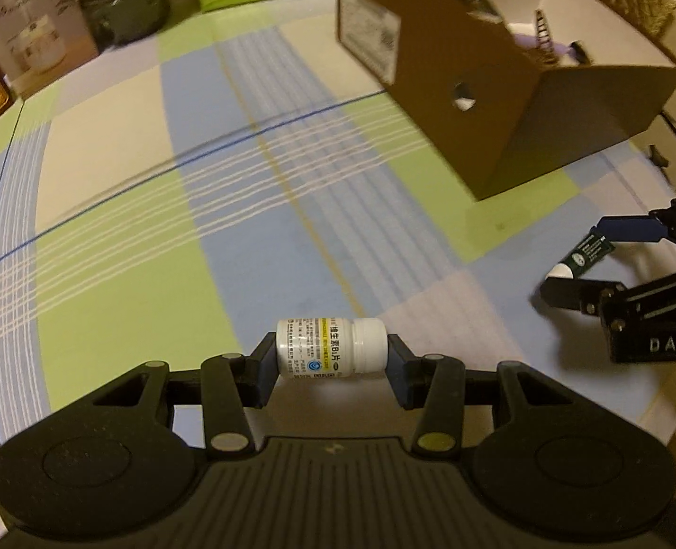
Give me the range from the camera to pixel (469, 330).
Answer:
Approximately 20.0 centimeters
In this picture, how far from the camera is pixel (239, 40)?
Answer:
Approximately 32.6 centimeters
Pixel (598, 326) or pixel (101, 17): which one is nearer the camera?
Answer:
Pixel (598, 326)
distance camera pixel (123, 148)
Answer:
Approximately 25.8 centimeters
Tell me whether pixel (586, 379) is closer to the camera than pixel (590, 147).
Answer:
Yep
